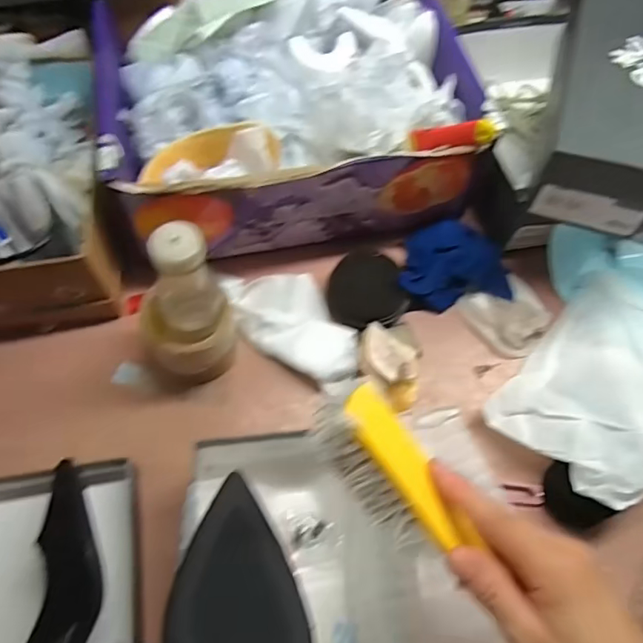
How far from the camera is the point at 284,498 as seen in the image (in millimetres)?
481

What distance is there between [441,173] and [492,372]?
223 millimetres

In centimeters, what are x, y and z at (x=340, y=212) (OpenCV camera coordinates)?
(2.1, -12.1, 58.7)

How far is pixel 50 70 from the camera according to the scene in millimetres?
633

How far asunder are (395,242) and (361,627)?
0.418 meters

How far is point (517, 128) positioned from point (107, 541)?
2.317ft

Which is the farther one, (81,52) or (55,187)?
(81,52)

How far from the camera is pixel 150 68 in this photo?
0.600 m

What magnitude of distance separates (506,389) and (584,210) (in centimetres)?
19.4

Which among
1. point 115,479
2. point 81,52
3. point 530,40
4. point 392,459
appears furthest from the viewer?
point 530,40

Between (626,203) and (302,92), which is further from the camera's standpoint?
(302,92)

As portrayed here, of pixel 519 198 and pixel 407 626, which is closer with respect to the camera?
pixel 407 626

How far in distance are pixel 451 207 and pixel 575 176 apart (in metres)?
0.161

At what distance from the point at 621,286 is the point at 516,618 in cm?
49.1

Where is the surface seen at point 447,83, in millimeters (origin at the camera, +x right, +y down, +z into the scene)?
(145, -274, 610)

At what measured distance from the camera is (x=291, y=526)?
475 millimetres

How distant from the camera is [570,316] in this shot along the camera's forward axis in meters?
0.605

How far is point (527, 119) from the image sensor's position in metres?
0.729

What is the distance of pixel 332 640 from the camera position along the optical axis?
44.4 cm

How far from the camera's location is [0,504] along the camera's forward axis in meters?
0.498

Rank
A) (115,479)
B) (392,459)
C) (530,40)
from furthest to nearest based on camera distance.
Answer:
(530,40) > (115,479) > (392,459)

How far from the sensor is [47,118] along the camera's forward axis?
605mm

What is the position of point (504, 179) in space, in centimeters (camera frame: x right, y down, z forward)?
(20.6, -15.9, 59.2)
